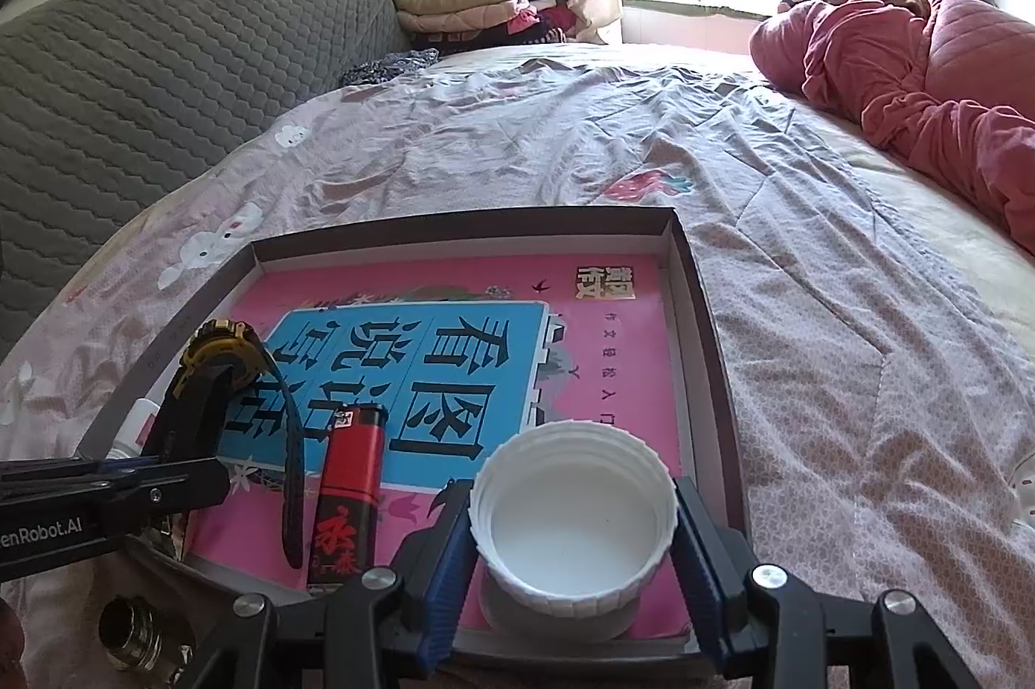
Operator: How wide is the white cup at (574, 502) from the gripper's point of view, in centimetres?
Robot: 4.7
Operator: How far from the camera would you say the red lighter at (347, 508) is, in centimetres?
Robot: 13.6
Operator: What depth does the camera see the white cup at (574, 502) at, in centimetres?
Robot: 10.7
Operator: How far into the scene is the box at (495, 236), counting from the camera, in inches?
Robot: 10.4
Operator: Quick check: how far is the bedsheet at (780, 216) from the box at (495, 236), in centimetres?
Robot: 22.0
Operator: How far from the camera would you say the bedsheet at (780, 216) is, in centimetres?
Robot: 31.9
